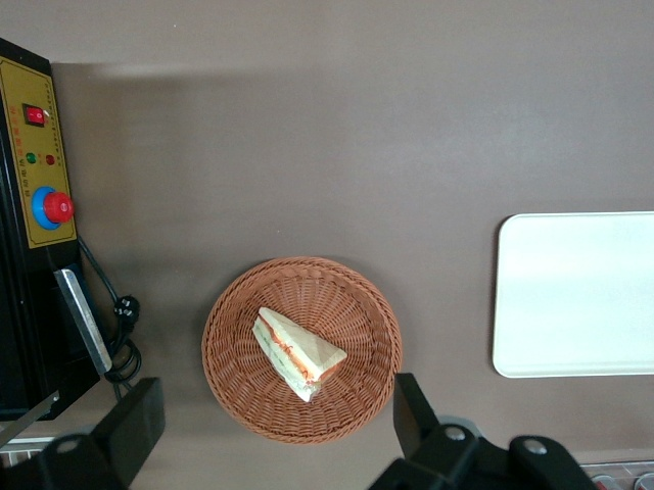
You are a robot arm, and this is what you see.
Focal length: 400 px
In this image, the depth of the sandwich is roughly 53 cm.
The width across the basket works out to 29 cm.
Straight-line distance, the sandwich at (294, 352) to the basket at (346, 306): 12 cm.
